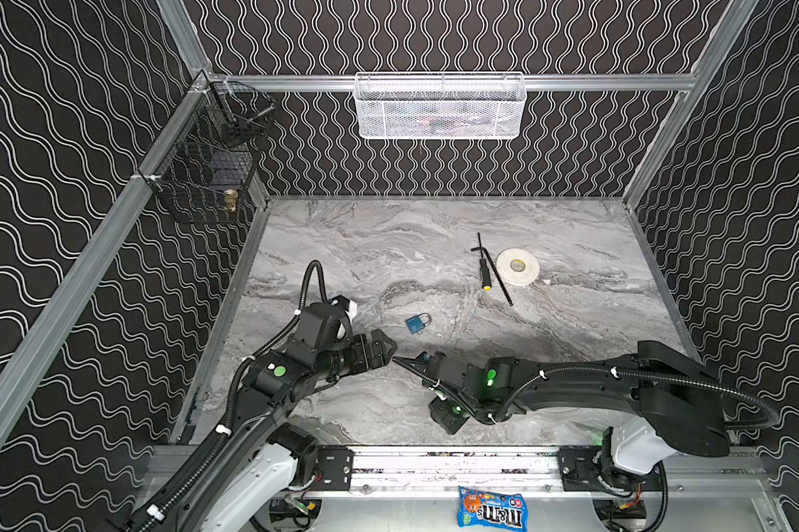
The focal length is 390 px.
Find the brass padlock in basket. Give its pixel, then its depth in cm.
(230, 194), 82.5 cm
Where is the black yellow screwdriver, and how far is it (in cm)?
(484, 277), 102.1 cm
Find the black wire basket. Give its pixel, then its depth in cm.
(200, 173), 94.4 cm
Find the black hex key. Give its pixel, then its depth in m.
(482, 248), 1.095 m
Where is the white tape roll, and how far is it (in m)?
(519, 267), 1.060 m
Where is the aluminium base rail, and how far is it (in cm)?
(374, 472), 76.8 cm
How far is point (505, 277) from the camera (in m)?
1.028
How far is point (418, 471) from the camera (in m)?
0.770
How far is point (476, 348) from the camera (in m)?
0.918
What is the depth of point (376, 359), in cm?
68.4
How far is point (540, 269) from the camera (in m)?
1.053
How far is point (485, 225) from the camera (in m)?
1.160
